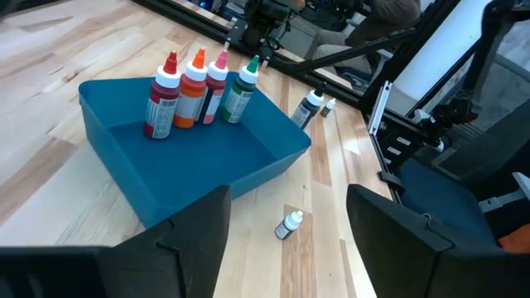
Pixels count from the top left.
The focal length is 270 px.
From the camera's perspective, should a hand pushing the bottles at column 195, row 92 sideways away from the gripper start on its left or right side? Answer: right
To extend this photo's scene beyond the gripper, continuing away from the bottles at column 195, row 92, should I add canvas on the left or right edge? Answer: right
